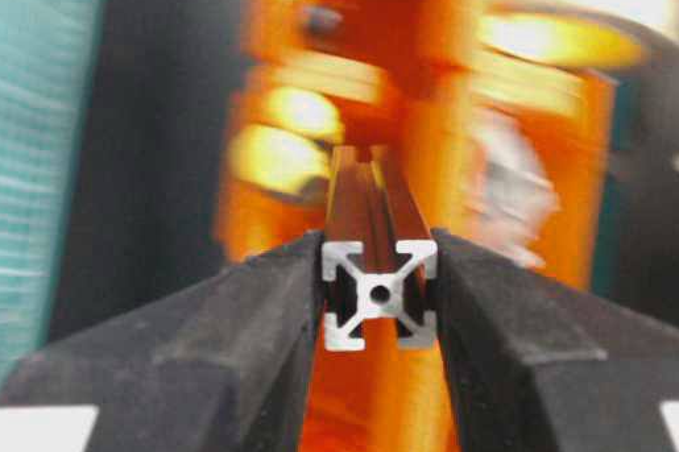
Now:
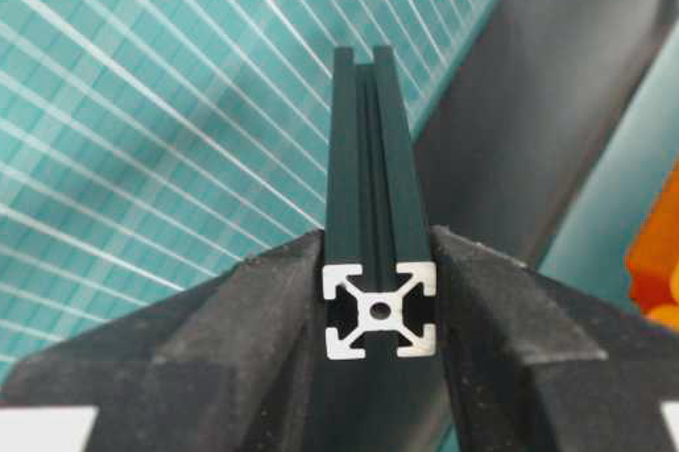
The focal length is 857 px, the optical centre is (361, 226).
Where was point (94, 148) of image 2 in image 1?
out of view
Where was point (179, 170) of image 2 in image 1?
out of view
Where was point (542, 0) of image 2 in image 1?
out of view
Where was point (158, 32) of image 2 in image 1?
out of view
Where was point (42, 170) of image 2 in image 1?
out of view
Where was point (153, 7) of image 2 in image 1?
out of view
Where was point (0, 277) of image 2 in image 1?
out of view
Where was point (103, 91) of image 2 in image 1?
out of view
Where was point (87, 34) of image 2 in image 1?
out of view
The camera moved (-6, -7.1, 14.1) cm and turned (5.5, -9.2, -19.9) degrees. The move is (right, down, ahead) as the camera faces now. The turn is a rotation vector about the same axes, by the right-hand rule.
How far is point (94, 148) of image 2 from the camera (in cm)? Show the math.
Match in image 1: out of view, so can't triangulate
Depth ≈ 26.5 cm
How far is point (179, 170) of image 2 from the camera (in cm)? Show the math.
Match in image 1: out of view, so can't triangulate
Depth ≈ 30.0 cm
